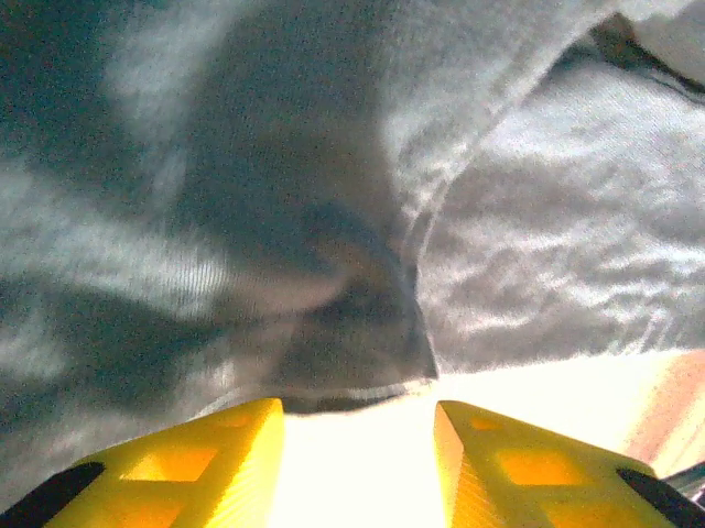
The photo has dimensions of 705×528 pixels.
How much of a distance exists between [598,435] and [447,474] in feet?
0.859

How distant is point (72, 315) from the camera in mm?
89

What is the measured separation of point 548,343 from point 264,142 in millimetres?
145

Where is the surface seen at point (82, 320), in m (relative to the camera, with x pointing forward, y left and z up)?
(0.091, 0.058, -0.012)

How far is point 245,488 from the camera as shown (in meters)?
0.066

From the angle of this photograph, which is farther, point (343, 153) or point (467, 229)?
point (467, 229)

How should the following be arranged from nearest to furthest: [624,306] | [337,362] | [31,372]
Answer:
[31,372] → [337,362] → [624,306]

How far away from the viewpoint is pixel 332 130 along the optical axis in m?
0.095

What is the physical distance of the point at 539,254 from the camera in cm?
14.9

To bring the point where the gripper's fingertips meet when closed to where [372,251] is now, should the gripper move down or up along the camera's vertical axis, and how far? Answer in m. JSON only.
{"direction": "up", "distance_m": 0.037}

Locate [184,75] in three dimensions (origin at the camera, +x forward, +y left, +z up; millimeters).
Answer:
(77, 31, 34)

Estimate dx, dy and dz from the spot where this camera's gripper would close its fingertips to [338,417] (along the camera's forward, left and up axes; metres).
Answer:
(0.053, 0.006, -0.018)

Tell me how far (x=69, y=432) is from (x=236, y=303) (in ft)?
0.166

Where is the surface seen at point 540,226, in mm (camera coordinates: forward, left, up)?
(143, -63, 13)

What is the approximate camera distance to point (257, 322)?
0.361 ft

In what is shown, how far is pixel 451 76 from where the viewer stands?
3.97 inches

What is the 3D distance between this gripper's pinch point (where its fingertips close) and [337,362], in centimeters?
2.9

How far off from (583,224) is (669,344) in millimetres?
140

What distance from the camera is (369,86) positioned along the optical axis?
94mm

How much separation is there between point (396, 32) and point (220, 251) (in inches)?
2.42

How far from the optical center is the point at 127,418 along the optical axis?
0.105 meters

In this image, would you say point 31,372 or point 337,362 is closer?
point 31,372

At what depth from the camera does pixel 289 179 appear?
3.78 inches

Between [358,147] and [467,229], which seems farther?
[467,229]

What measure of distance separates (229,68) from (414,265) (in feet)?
0.232

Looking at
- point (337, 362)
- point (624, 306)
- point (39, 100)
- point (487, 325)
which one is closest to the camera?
point (39, 100)

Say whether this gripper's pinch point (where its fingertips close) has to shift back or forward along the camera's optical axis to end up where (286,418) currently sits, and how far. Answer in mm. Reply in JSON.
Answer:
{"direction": "forward", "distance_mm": 41}
